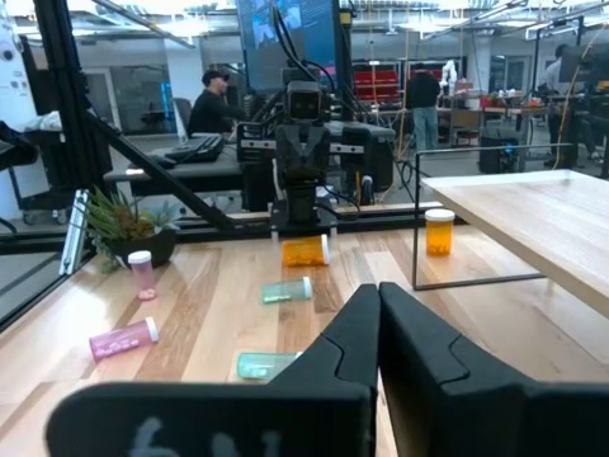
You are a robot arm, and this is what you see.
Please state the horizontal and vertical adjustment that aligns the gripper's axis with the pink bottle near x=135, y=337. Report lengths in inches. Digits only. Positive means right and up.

(-8.9, -7.9)

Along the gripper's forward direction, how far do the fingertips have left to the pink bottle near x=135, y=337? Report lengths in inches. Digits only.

10.5

